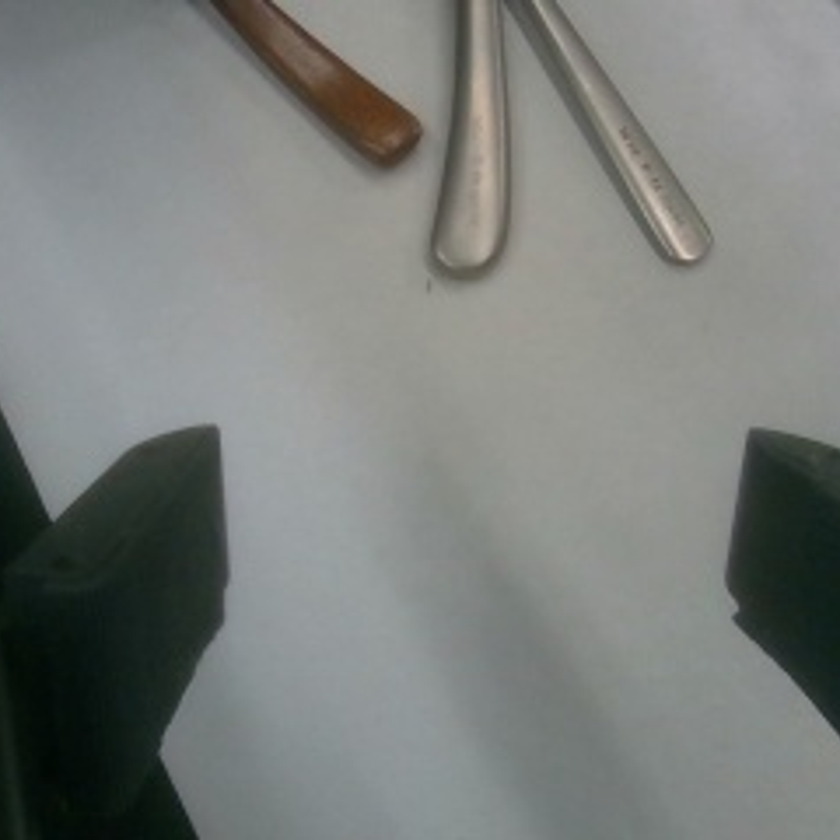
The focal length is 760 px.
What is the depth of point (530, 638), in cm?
16.5
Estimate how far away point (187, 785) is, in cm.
15.8
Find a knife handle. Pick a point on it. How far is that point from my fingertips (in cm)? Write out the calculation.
Where the fingertips would meet: at (468, 464), depth ≈ 11.2 cm
Knife handle: at (467, 236), depth ≈ 18.3 cm
Ahead = object depth − fingertip depth = 18.3 − 11.2 = 7.1 cm
Right of the fingertips ≈ 0.5 cm
Down from the fingertips ≈ -5.1 cm
Distance = √(ahead² + right² + down²) = √(7.1² + 0.5² + (-5.1)²) = 8.8 cm
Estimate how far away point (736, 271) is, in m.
0.19
